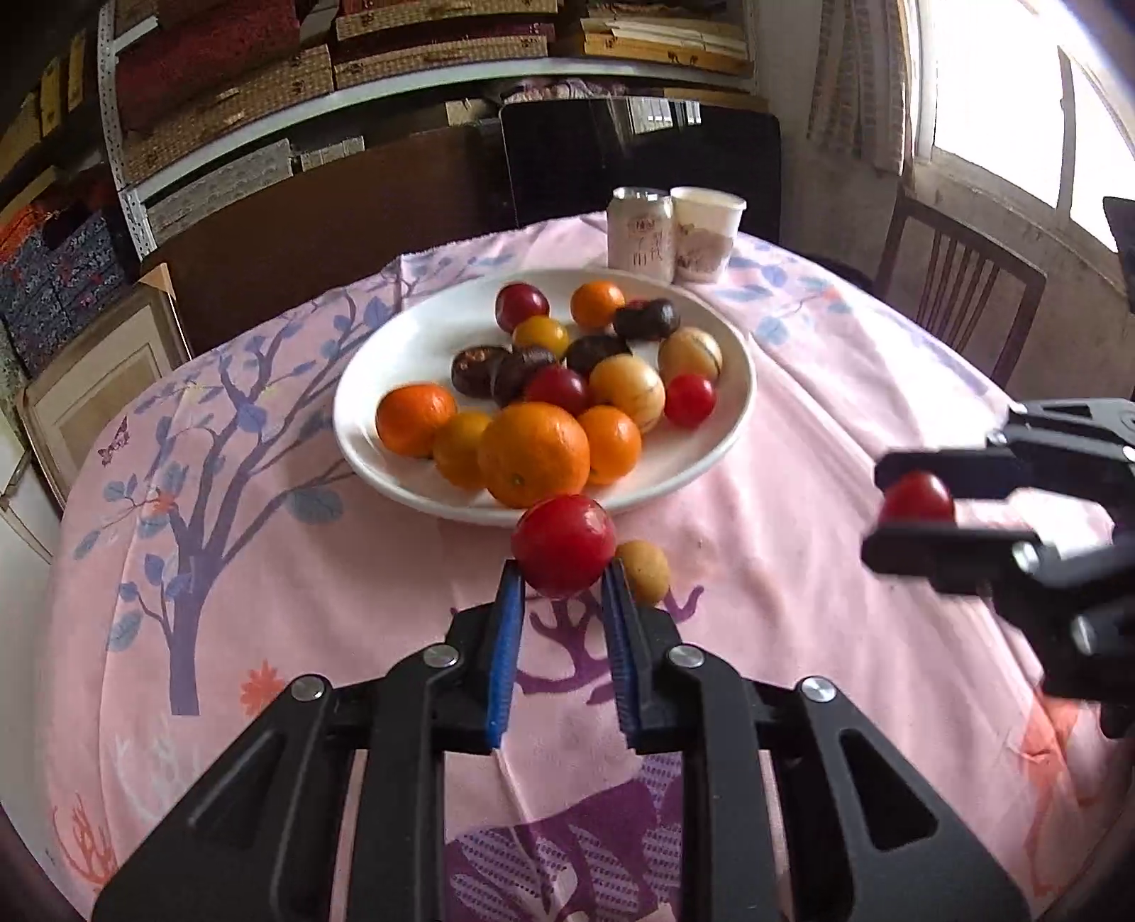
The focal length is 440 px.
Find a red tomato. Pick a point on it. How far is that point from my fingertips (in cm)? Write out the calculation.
Where the fingertips would meet: at (560, 581), depth ≈ 13.1 cm
Red tomato: at (565, 545), depth ≈ 11.2 cm
Ahead = object depth - fingertip depth = 11.2 - 13.1 = -1.9 cm
Right of the fingertips ≈ 0.1 cm
Down from the fingertips ≈ -1.5 cm
Distance = √(ahead² + right² + down²) = √((-1.9)² + 0.1² + (-1.5)²) = 2.4 cm
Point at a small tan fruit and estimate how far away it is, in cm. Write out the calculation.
Position in the image: (643, 571)
Edge pixels: (633, 539), (661, 600)
Size in pixels = √((661 - 633)² + (600 - 539)²) = 67 px
True size ≈ 2.7 cm
Distance = focal length × true size / size in pixels = 440 × 2.7 / 67 = 17.7 cm
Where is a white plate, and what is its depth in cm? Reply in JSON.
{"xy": [398, 369], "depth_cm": 28.2}
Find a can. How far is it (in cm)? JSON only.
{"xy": [640, 231], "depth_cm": 33.3}
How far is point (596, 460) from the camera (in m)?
0.194
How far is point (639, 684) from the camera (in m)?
0.074
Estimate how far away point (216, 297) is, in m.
0.722
